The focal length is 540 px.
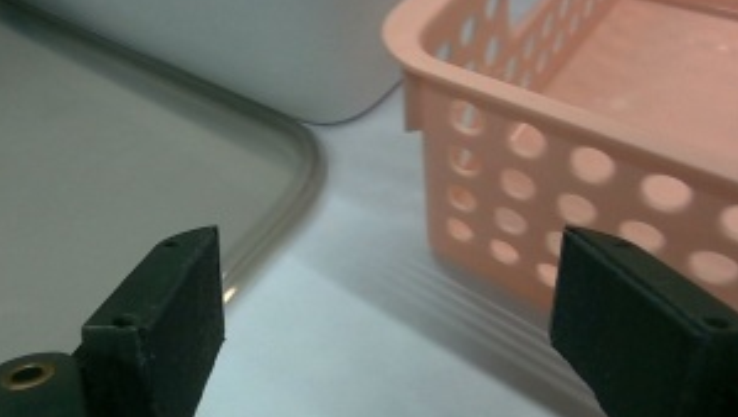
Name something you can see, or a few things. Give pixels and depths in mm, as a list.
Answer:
- perforated basket wall [613,206]: 120 mm

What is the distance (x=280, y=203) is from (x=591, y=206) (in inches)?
4.61

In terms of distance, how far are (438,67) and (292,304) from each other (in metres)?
0.095

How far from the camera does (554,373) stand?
15.9 cm

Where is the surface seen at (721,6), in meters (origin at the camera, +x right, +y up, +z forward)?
(0.162, 0.093, 0.258)

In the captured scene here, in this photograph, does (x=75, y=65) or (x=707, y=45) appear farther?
(x=75, y=65)

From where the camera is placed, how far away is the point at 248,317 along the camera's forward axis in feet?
0.579

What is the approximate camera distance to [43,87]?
10.43 inches

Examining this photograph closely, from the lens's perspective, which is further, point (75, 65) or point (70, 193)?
point (75, 65)

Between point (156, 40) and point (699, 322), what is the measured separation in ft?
0.821

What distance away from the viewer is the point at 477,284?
18.0cm

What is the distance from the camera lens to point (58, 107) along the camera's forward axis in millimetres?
253

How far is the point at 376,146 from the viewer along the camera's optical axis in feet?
0.733

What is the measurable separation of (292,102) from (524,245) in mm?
117

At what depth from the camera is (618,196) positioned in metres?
0.117

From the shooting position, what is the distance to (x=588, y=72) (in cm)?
24.0

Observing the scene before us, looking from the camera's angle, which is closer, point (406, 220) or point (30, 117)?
point (406, 220)

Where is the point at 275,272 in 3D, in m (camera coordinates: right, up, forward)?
(-0.033, -0.023, 0.187)
